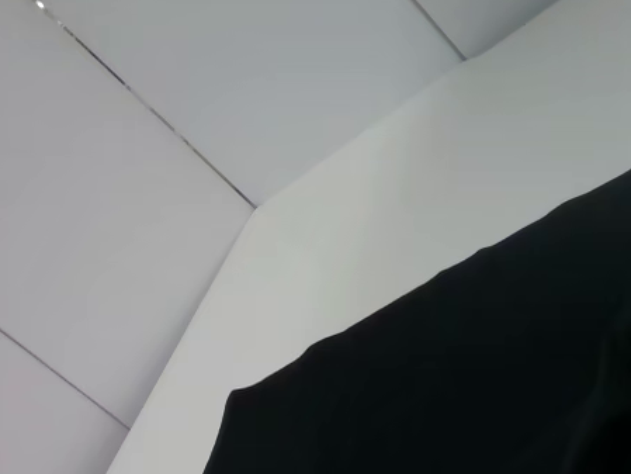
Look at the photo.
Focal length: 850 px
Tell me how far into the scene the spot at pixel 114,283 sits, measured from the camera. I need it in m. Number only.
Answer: 1.066
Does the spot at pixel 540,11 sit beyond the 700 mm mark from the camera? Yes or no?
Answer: Yes
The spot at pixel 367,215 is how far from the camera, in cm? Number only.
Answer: 88.9
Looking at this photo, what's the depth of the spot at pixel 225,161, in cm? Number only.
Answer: 119.0
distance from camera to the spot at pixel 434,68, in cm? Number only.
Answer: 102.9
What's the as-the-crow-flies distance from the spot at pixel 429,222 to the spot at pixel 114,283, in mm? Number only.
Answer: 474
